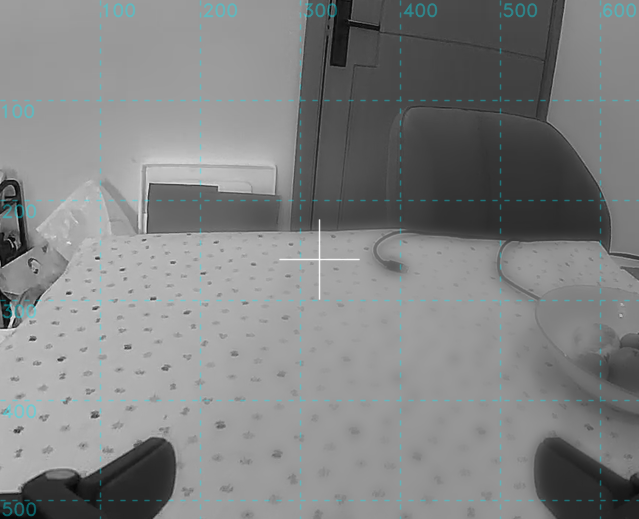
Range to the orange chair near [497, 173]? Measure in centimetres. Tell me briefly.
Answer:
Roughly 91 centimetres from the viewpoint.
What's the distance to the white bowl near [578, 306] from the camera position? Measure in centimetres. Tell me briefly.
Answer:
50 centimetres from the camera.
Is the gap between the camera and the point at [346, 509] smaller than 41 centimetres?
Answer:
yes
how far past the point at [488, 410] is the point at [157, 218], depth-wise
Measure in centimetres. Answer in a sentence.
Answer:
The point at [157, 218] is farther by 146 centimetres.
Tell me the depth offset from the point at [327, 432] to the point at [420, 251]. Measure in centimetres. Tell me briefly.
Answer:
Just about 32 centimetres.
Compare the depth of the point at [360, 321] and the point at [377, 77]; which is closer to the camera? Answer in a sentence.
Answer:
It's the point at [360, 321].
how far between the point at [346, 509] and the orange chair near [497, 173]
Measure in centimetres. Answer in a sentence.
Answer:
I get 74 centimetres.
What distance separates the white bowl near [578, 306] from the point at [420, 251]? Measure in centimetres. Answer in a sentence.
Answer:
I get 22 centimetres.
